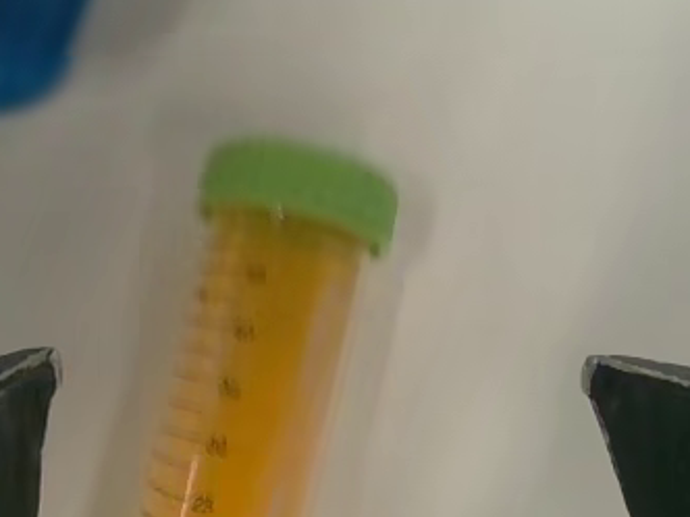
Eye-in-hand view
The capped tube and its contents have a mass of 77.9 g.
Find the distance between the spot at pixel 273,474 and the camera. Answer in a sentence.
=> It's roughly 14.5 centimeters from the lens.
Depth of the tube at 242,478 from the viewer? Tell me briefly.
=> Close to 14.3 centimeters.
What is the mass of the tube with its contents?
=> The tube and its contents have a mass of 77.9 g.
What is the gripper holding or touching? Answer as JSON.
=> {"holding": null, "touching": null}
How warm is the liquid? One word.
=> Unknown
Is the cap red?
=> No, it isn't.
